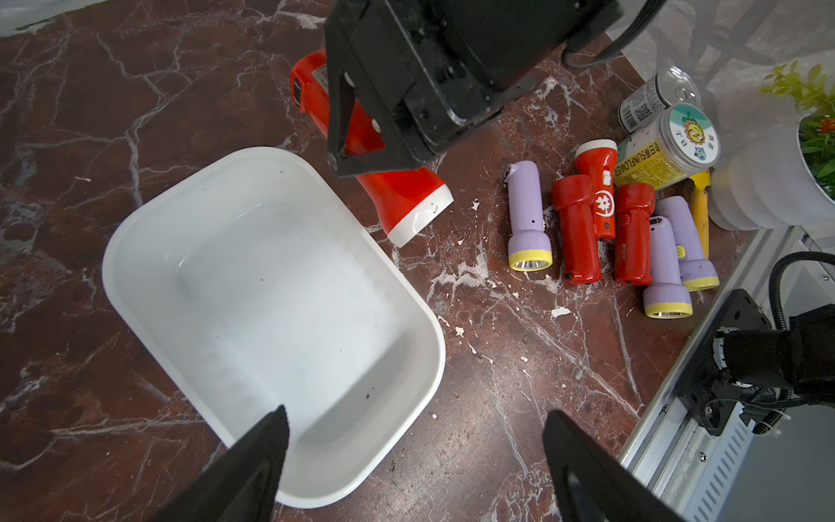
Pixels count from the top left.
end effector tip to the shallow white plastic tray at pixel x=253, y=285 distance = 238mm
the lavender flashlight at pixel x=529, y=245 lateral side vs the fingertips = Right
the lavender flashlight at pixel x=529, y=245 ahead of fingertips along the approach axis = 226mm
